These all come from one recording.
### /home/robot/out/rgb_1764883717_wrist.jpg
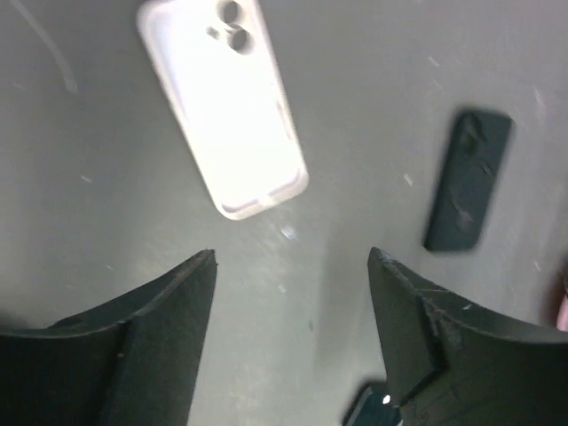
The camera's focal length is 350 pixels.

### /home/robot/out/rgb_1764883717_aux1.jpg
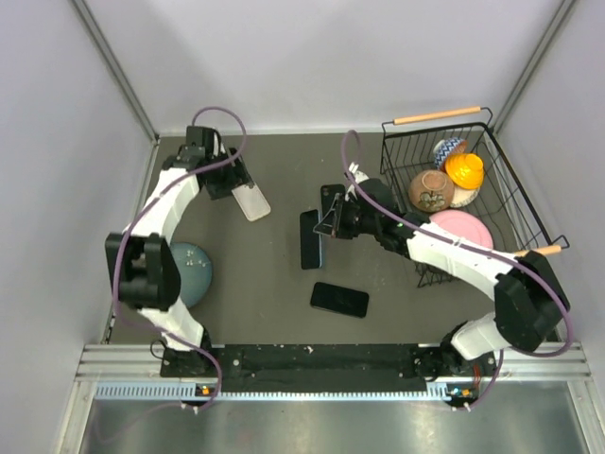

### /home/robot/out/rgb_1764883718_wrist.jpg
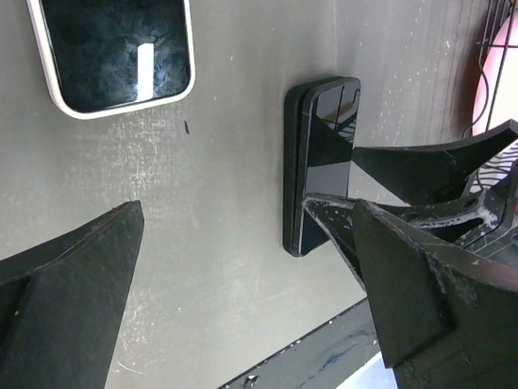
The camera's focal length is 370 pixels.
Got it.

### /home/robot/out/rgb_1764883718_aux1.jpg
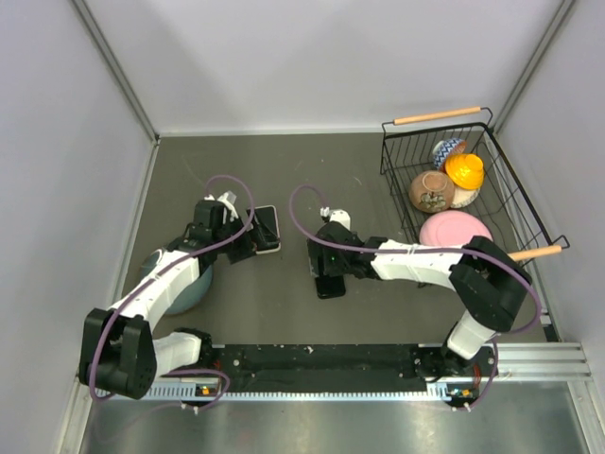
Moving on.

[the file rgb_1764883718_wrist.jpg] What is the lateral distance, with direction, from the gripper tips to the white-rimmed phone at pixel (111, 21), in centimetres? 6.4 centimeters to the left.
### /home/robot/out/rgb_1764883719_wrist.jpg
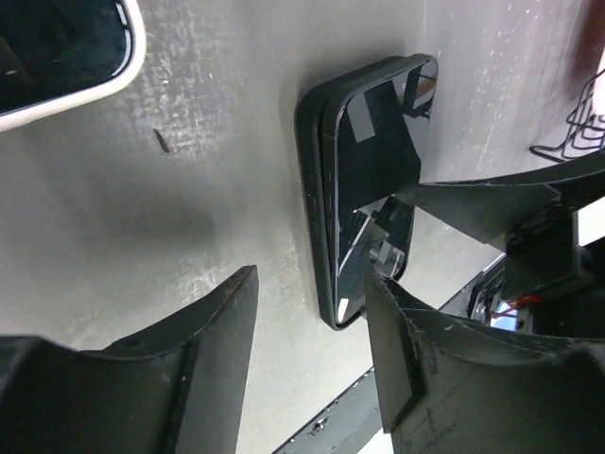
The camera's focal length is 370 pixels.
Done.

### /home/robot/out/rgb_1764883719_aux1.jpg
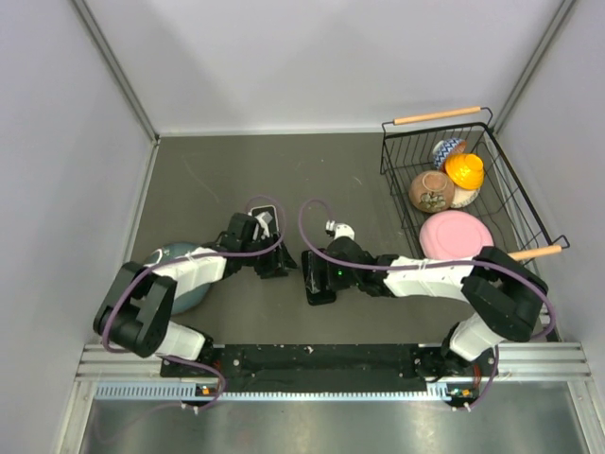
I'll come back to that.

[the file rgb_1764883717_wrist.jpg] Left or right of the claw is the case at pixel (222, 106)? That's left.
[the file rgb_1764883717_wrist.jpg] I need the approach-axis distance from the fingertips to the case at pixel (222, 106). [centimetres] I'd say 13.6 centimeters.
